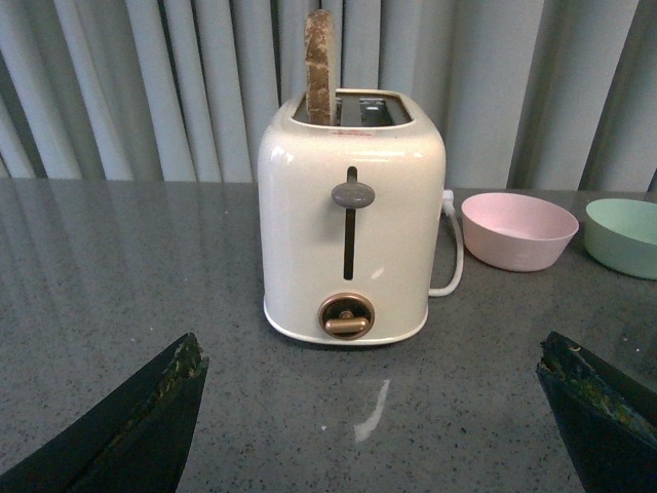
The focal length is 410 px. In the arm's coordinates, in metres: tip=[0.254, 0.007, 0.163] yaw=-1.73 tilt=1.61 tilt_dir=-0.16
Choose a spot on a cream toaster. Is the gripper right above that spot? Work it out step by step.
Cream toaster: at (351, 231)
Where the gripper would land: below the image
Gap right in the image ≈ 0.007 m
Gap up in the image ≈ 0.152 m
Image right, in the arm's axes = (cos(yaw), sin(yaw)) = (cos(-1.73), sin(-1.73)) = (-0.159, -0.987)
Image up, in the arm's axes = (-sin(yaw), cos(yaw)) = (0.987, -0.159)
Move = gap right * image right + gap up * image up = 0.007 * (-0.159, -0.987) + 0.152 * (0.987, -0.159) = (0.149, -0.031) m
Target = tip + move = (0.254, 0.007) + (0.149, -0.031) = (0.403, -0.024) m
Distance to move = sqrt(0.149^2 + (-0.031)^2) = 0.152 m
Lined up (within 0.02 m)? 0.152 >= 0.02, so no
